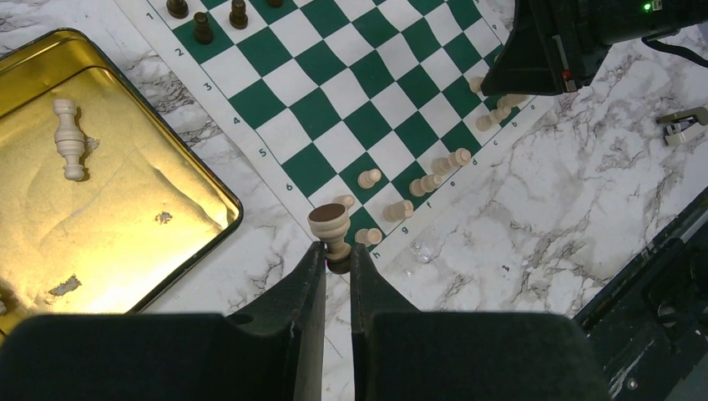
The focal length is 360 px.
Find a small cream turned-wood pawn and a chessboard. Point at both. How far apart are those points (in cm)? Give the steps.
Small cream turned-wood pawn: at (69, 142), depth ≈ 25.5 cm
Chessboard: at (331, 87), depth ≈ 34.2 cm
Difference across the image ≈ 19.2 cm
Depth difference = 34.2 − 25.5 = 8.7 cm
Distance = √(difference across the image² + depth difference²) = √(19.2² + 8.7²) = 21.1 cm
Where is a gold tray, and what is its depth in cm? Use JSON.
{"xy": [104, 236], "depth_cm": 26.7}
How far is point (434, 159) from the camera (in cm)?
36.7
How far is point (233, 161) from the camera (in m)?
0.306
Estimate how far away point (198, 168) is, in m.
0.294
